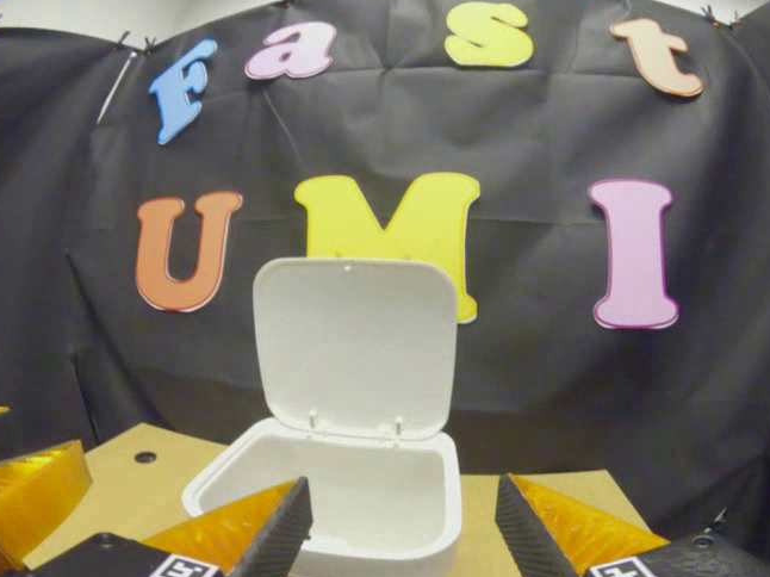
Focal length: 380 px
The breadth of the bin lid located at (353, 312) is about 19.1 centimetres.
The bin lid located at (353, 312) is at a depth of 33.9 centimetres.
